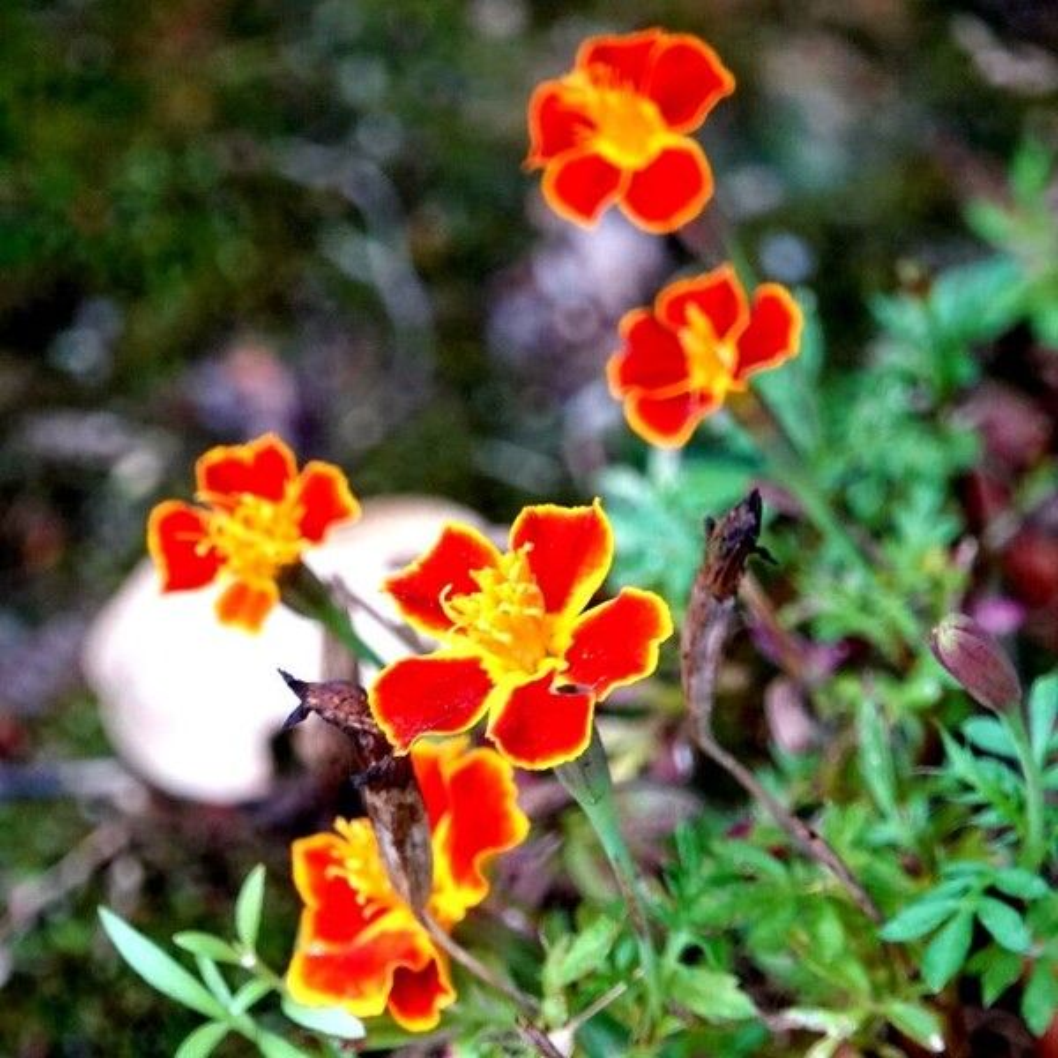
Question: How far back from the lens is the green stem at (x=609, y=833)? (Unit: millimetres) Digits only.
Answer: 234

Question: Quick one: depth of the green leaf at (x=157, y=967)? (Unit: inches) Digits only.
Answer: 9.6

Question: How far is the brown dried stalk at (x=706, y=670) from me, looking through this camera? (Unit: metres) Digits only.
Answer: 0.240

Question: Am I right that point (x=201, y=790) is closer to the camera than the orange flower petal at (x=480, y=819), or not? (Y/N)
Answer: N.

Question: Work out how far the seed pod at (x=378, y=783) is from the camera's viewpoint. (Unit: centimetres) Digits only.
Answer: 22.6

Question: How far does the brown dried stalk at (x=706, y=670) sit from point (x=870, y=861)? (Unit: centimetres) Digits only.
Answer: 2.9

